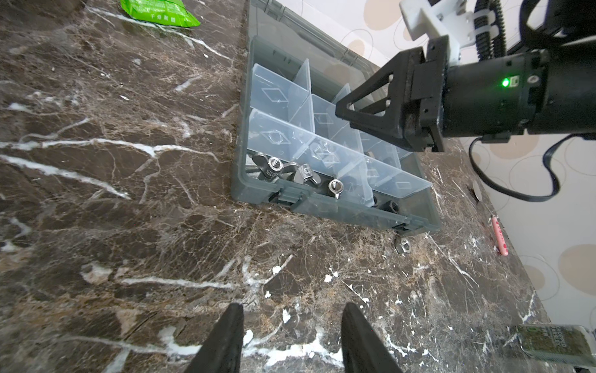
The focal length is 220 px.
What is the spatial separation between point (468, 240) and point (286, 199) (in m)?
0.442

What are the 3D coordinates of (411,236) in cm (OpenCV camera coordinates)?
(18.1, 7.5, 36.1)

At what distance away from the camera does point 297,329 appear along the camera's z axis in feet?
0.676

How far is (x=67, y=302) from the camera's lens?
0.137 metres

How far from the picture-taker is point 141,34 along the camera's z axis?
251 mm

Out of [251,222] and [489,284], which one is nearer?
[251,222]

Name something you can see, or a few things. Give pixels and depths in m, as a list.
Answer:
- stray nut [401, 246]: 0.322 m
- table [114, 232]: 0.164 m

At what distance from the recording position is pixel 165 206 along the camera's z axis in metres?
0.191

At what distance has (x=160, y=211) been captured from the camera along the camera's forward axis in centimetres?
18.7

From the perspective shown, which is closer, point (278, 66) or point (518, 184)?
point (278, 66)

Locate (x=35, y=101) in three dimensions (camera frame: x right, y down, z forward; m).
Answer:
(-0.209, -0.063, 0.172)

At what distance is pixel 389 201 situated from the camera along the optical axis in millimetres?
352

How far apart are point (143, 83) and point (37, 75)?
7.5 cm

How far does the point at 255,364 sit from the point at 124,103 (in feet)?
0.815

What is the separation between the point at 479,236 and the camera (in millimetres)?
494

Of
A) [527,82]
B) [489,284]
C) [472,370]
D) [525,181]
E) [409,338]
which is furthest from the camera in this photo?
[525,181]

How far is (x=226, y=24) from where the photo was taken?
1.115 ft

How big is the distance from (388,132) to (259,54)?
198 mm
